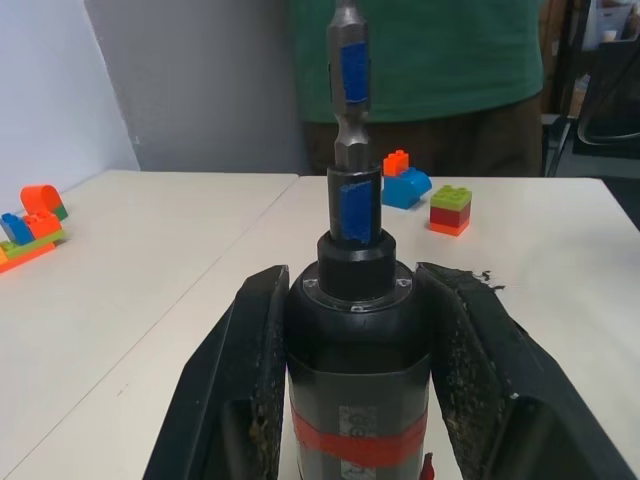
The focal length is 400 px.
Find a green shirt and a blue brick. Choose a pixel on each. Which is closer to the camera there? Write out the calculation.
Green shirt: at (450, 57), depth ~ 51.9 cm
Blue brick: at (403, 190), depth ~ 44.5 cm
Compare the depths: 44.5 < 51.9
Answer: blue brick
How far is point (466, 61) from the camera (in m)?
0.519
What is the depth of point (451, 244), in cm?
37.6
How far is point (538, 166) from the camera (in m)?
0.610
